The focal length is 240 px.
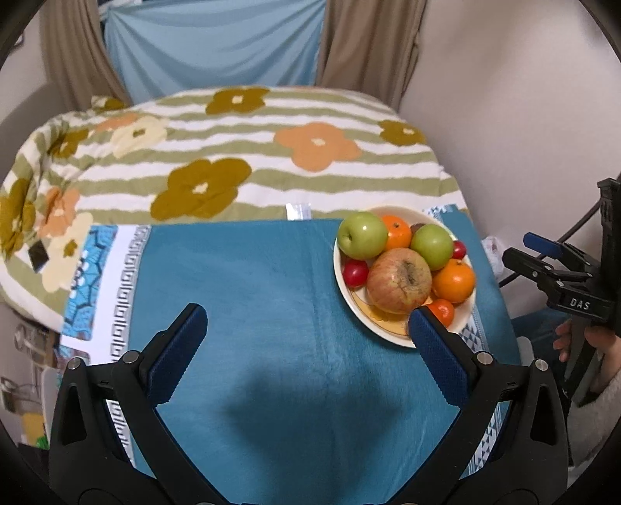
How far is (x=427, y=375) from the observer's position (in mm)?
223

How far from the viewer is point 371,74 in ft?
3.79

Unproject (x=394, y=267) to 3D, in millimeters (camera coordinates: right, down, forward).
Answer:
(85, 28, 223)

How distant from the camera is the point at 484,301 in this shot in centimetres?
28.1

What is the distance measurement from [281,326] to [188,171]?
1.920 feet

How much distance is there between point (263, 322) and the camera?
9.68 inches

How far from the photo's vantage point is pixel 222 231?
31.0 centimetres

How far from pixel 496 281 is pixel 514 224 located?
565 mm

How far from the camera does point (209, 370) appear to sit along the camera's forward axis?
0.676ft

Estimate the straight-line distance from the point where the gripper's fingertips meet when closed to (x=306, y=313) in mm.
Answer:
135

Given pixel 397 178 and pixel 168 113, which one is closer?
pixel 397 178

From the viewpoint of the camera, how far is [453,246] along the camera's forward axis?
9.55 inches

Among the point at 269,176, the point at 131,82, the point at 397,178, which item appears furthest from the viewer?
the point at 131,82

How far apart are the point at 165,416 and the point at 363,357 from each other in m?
0.23

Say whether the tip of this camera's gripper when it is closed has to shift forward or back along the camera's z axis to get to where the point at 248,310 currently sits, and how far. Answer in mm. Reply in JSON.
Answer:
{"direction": "forward", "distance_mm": 121}

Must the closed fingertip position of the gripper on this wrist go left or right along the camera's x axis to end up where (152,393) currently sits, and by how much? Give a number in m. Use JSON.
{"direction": "left", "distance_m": 0.051}

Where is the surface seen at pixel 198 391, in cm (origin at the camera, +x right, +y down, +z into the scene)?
(-11.3, 15.7, 19.0)

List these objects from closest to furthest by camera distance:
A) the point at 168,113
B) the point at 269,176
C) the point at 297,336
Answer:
the point at 297,336
the point at 269,176
the point at 168,113

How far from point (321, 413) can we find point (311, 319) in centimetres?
10.6

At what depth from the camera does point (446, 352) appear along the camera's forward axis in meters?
0.07

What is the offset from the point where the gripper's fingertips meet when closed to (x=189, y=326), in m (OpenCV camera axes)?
(-0.050, 0.002, -0.043)

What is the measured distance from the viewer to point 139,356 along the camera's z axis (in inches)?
2.39

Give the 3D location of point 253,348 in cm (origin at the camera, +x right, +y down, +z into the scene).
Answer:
(-5.8, 11.5, 22.7)

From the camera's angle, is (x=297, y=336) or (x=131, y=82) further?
(x=131, y=82)

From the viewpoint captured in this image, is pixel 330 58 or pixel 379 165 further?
pixel 330 58

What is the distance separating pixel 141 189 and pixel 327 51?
3.818ft

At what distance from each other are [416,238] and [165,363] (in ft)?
0.85
